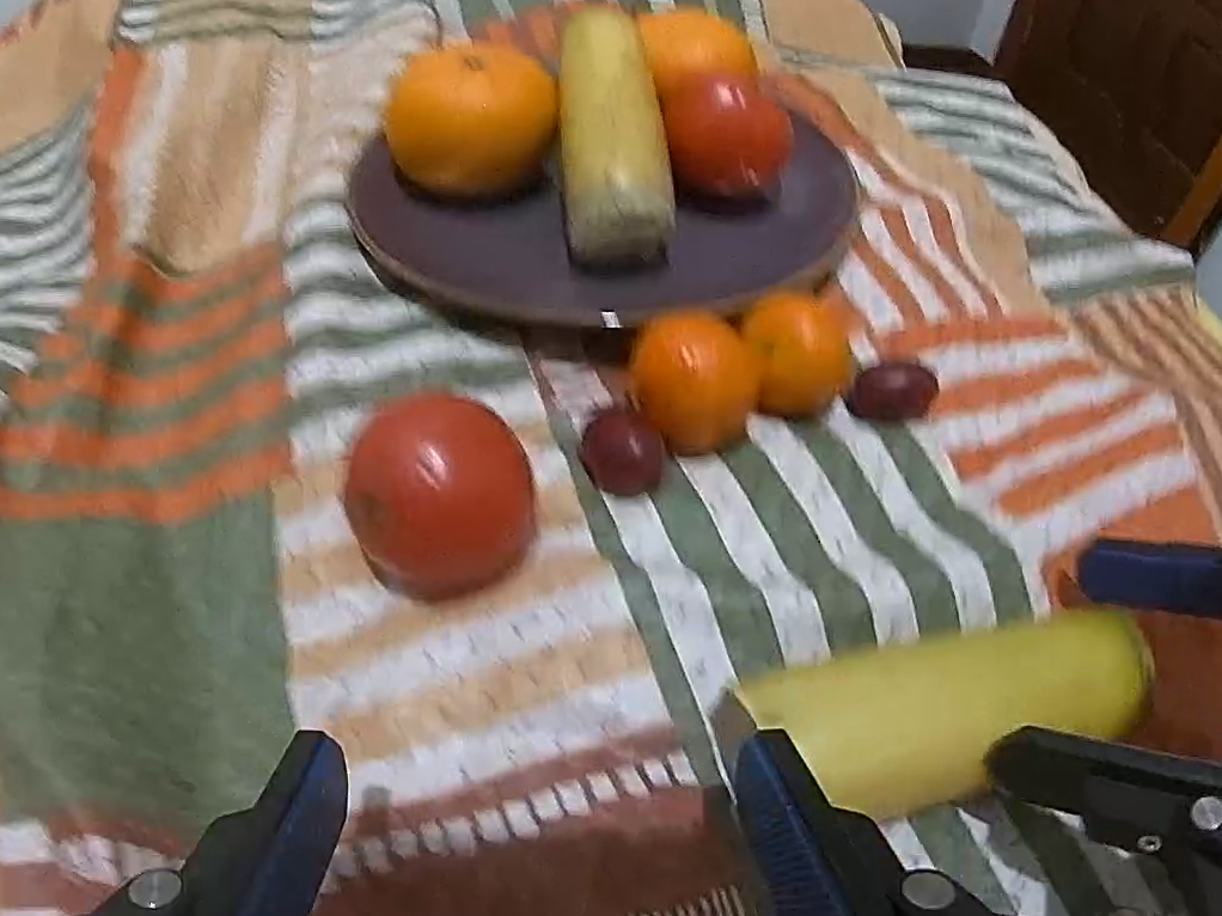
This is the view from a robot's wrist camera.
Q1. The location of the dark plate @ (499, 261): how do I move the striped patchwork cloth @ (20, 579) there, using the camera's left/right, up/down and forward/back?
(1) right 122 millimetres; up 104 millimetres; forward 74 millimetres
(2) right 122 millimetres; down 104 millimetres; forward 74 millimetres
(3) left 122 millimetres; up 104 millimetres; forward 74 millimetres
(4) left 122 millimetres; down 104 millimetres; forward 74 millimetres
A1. (1)

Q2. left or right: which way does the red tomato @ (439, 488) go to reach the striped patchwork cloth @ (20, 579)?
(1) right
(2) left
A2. (2)

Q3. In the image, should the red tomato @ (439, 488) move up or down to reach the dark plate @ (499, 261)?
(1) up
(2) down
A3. (1)

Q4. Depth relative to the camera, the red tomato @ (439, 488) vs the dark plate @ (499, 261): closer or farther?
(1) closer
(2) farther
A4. (1)

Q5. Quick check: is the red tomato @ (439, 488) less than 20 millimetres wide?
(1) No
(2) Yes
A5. (1)

